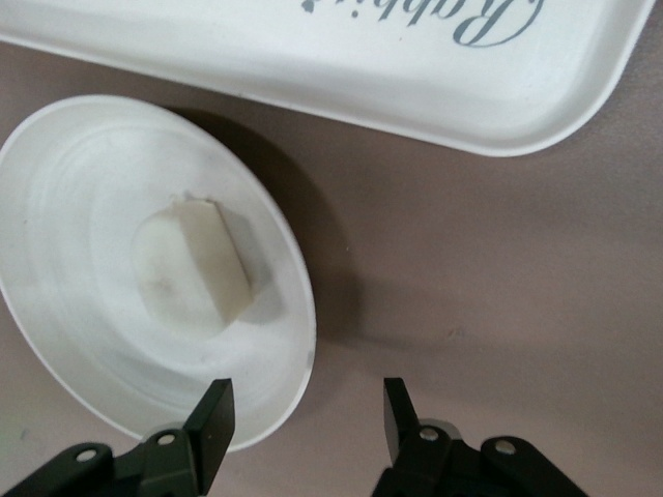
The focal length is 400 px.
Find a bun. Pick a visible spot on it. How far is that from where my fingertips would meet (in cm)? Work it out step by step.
Where the fingertips would meet: pixel (307, 396), depth ~ 16.4 cm
Bun: pixel (193, 271), depth ~ 18.2 cm
Forward = object depth - fingertip depth = 18.2 - 16.4 = 1.8 cm
Right of the fingertips ~ -5.3 cm
Down from the fingertips ~ -5.0 cm
Straight-line distance = sqrt(forward**2 + right**2 + down**2) = sqrt(1.8**2 + (-5.3)**2 + (-5.0)**2) = 7.5 cm
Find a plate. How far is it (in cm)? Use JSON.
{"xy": [84, 186], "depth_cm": 21.9}
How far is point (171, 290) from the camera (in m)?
0.188
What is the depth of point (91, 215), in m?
0.227
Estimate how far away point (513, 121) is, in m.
0.150
